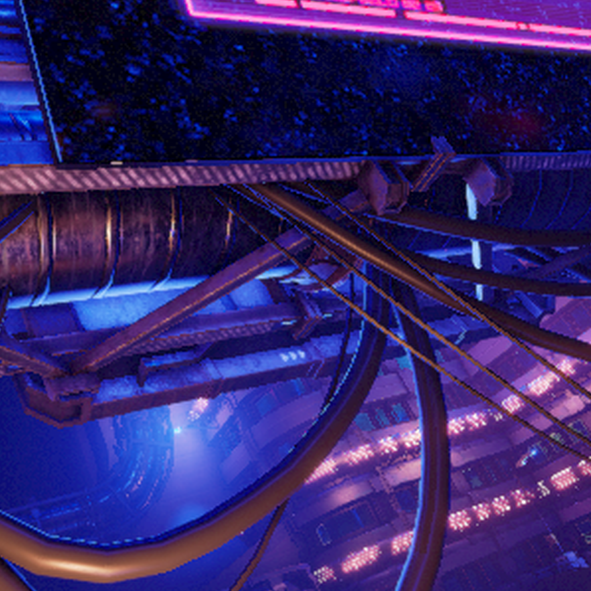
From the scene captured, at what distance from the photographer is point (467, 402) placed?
39757mm

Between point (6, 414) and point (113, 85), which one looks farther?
point (6, 414)

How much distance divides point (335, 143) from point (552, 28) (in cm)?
292

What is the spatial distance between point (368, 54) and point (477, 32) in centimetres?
125

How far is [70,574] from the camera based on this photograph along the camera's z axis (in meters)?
2.81

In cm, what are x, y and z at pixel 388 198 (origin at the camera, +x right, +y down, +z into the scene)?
(57, -60, 468)

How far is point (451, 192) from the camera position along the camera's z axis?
639 cm

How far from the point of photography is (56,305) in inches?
203

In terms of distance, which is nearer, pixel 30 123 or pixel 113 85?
pixel 113 85

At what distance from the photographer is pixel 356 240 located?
4.51 m

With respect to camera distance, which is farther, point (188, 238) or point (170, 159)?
point (188, 238)

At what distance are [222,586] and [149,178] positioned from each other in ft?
95.3

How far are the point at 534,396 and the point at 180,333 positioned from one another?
3410 cm

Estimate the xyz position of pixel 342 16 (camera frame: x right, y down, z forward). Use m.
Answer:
(0.26, -1.87, 5.00)

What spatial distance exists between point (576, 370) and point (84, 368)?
1337 inches

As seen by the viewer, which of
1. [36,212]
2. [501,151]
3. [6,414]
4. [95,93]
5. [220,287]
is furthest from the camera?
[6,414]

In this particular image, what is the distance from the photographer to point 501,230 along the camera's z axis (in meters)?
5.59

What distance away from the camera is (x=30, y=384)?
17.1 ft

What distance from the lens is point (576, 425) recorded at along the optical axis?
118 feet

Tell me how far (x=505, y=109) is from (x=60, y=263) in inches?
144

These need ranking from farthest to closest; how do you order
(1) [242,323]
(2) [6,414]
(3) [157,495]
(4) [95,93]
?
(2) [6,414] > (3) [157,495] > (1) [242,323] > (4) [95,93]

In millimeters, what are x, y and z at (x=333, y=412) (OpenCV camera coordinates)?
(229, 778, 4194)

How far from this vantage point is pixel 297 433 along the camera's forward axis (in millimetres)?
33649
